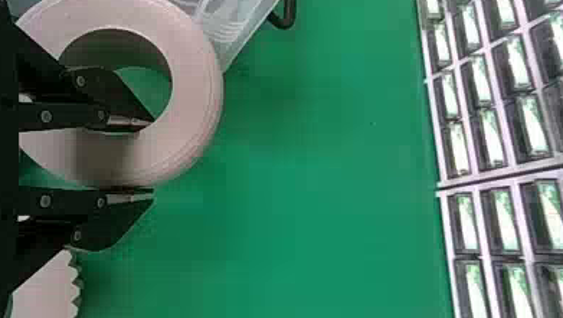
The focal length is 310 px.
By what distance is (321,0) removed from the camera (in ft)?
1.345

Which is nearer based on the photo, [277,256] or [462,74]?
[277,256]

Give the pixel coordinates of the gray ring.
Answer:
[196,92]

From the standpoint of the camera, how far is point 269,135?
0.314m

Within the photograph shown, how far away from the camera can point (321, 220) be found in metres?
0.318

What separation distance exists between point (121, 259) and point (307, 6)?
0.351m

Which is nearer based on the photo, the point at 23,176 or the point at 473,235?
the point at 23,176

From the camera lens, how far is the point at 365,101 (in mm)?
397

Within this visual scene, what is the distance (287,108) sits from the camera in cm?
33.4

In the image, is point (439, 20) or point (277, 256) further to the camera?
point (439, 20)

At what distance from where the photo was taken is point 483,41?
0.399m

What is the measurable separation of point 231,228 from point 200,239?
28 millimetres

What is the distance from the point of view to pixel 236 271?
263mm

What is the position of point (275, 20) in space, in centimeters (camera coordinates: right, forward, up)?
(-0.6, 34.0, 15.1)

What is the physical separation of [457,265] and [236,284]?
27.5 cm

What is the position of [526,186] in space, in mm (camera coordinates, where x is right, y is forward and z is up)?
(257, 325, -29)

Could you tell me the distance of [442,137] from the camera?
42.6cm

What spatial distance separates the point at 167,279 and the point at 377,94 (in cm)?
33.1
